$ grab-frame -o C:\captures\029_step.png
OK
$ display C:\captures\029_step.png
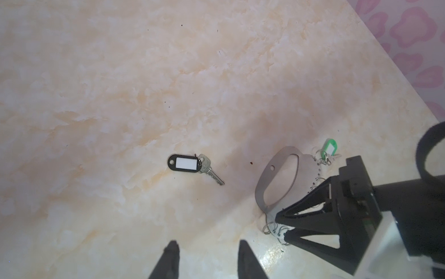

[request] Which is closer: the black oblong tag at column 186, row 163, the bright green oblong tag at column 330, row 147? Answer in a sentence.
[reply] The nearer one is the black oblong tag.
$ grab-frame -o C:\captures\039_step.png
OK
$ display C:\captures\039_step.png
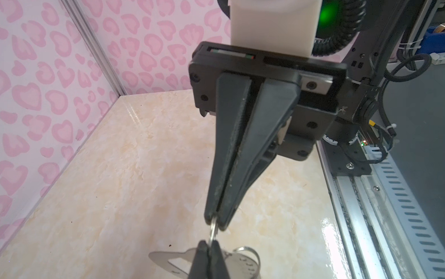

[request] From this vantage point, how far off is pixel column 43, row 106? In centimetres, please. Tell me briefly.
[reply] Roughly 52.2 cm from the viewpoint.
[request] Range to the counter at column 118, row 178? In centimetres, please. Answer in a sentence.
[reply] The counter at column 118, row 178 sits about 49.5 cm away.
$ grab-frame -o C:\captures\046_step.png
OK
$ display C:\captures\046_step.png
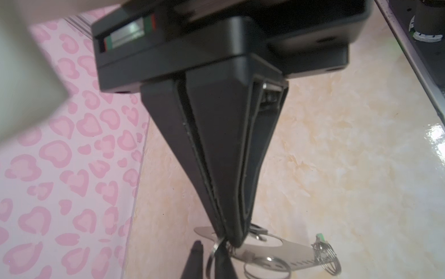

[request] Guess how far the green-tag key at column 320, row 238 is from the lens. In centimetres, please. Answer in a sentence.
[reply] It's roughly 31.7 cm from the lens.
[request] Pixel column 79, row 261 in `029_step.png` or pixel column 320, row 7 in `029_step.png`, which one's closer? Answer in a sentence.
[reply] Pretty sure it's pixel column 79, row 261 in `029_step.png`.
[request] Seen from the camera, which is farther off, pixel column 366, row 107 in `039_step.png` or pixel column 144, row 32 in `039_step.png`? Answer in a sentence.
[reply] Pixel column 144, row 32 in `039_step.png` is the more distant one.
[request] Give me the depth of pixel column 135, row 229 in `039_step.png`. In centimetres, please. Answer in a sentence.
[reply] I'd estimate 39.5 cm.
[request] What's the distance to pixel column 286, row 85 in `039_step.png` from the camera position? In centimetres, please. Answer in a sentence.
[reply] It's about 11.1 cm away.
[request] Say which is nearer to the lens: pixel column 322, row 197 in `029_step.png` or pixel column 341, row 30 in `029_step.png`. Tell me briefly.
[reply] Closer: pixel column 322, row 197 in `029_step.png`
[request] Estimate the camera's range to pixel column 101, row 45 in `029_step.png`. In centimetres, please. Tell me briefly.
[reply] Roughly 28.4 cm.
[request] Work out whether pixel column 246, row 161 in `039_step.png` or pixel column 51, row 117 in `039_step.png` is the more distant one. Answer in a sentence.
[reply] Pixel column 51, row 117 in `039_step.png` sits farther back.
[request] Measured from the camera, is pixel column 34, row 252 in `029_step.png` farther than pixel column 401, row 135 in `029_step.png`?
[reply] no
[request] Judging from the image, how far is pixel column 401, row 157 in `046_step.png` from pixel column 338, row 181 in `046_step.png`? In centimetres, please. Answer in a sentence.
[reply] The distance is about 8.7 cm.
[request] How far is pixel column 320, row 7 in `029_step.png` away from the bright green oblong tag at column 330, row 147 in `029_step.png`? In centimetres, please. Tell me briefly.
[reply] About 36.6 cm.
